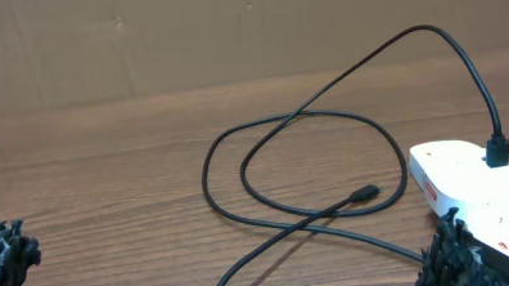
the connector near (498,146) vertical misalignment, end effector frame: down by 3 inches
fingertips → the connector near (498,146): 10 inches
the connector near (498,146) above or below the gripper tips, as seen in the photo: above
